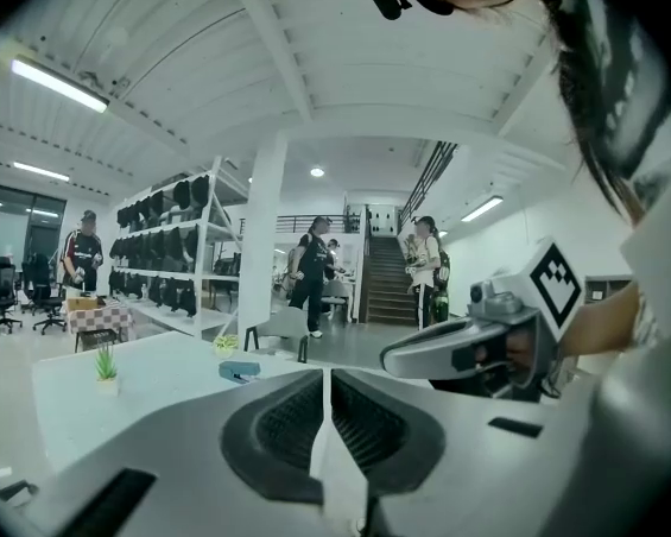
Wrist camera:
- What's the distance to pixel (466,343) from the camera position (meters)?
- 0.111 meters
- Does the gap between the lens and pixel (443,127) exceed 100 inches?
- nope
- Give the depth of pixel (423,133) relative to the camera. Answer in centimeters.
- 154.4 centimeters
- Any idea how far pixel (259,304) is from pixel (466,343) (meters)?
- 1.700 meters
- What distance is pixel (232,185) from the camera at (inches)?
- 57.9 inches
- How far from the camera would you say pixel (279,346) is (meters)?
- 1.470 meters
